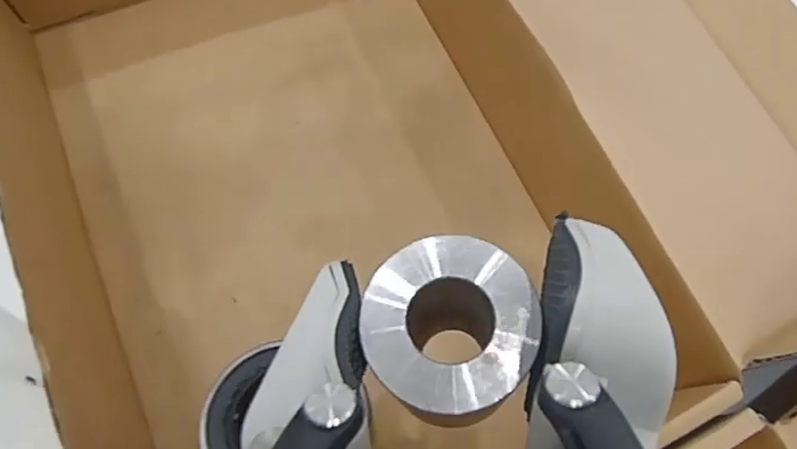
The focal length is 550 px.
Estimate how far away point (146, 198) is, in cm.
25.5
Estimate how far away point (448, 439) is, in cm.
23.5
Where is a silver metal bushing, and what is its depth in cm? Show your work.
Location: (440, 285)
Opposite edges: (387, 260), (515, 389)
Size in pixels = sqrt((515 - 387)^2 + (389 - 260)^2) = 182 px
True size: about 3.8 cm
Distance from the camera = focal length * true size / size in pixels = 550 * 3.8 / 182 = 11.5 cm
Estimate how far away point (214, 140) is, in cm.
26.9
